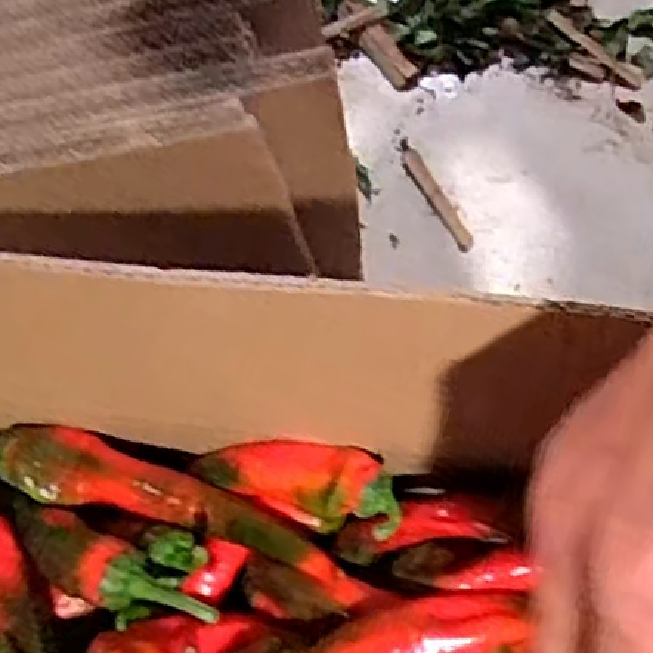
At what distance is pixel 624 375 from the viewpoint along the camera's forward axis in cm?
20.0

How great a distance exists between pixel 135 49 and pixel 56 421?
142mm

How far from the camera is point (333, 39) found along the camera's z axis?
765 millimetres

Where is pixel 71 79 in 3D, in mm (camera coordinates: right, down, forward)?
(-89, -87, 344)

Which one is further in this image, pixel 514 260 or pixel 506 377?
pixel 514 260

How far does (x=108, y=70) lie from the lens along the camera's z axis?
34.4cm

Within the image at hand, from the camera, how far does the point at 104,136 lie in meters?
0.333

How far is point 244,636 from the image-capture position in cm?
33.6

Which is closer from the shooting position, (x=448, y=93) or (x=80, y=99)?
(x=80, y=99)

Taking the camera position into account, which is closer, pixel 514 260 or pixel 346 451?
pixel 346 451

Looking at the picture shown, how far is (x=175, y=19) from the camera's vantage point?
35.3cm

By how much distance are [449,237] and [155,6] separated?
38.1 cm

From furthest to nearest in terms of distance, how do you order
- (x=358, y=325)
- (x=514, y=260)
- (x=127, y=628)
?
1. (x=514, y=260)
2. (x=127, y=628)
3. (x=358, y=325)

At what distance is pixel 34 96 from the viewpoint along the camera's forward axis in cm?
34.3

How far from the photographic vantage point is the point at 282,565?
0.337 m

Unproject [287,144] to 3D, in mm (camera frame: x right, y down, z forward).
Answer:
(-18, -86, 452)

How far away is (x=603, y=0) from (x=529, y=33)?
0.071 meters

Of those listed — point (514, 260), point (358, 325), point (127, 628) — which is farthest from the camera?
point (514, 260)

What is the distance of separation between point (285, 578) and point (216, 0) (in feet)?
0.697

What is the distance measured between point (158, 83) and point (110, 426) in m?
0.130

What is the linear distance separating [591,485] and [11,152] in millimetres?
237

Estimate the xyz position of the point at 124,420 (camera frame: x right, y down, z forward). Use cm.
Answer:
(-7.7, 3.6, 36.8)

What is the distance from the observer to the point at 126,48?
13.70 inches
